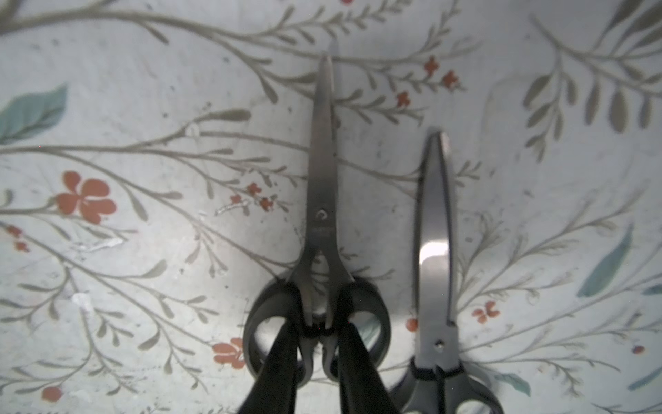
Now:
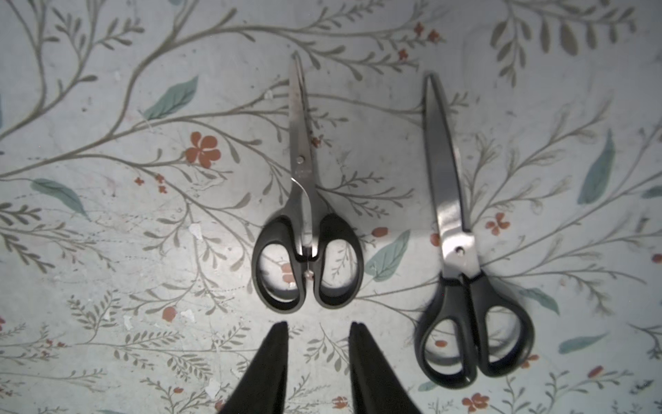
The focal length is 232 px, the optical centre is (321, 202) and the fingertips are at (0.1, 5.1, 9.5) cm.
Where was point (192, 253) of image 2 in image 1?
[80, 327]
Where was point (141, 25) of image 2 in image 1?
out of view
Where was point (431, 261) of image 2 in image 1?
[403, 346]
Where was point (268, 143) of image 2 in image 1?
[193, 198]
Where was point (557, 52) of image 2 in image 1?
[600, 126]
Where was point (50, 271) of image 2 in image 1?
out of view
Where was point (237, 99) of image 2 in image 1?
[140, 131]
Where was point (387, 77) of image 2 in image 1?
[376, 128]
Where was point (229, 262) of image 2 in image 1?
[137, 339]
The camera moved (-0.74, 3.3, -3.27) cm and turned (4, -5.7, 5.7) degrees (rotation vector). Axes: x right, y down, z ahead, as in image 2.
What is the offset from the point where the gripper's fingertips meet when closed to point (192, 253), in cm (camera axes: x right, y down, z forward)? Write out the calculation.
Same point in image 1: (80, 327)
Lens distortion: small
Corrected for the turn = (80, 327) rotated by (-4, 5.7, -5.7) degrees = (128, 358)
Shift in y = 358 - 253 = 105 px
Pixels from centre = 358 - 202 = 156 px
Depth = (focal length * move down - pixels from centre * move ahead) / shift = (232 * 3.3 - 156 * (-3.27)) / 105 = (765.6 - (-510.12)) / 105 = 1275.72 / 105 = 12.1 cm
Right of the camera: about -6.6 cm
Down from the camera: about 2.5 cm
From the fingertips = (right, down, depth) - fingertips = (-6.6, 2.5, 12.1) - (0.1, 5.1, 9.5) = (-6.7, -2.6, 2.6) cm
Would the fingertips close on that exact spot? no
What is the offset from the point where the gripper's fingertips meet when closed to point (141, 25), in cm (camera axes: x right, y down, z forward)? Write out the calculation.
Same point in image 1: out of view, so can't triangulate
Depth: about 9.2 cm
Right of the camera: about -7.1 cm
Down from the camera: about -6.5 cm
From the fingertips = (right, down, depth) - fingertips = (-7.1, -6.5, 9.2) - (0.1, 5.1, 9.5) = (-7.2, -11.6, -0.3) cm
Would the fingertips close on that exact spot? no
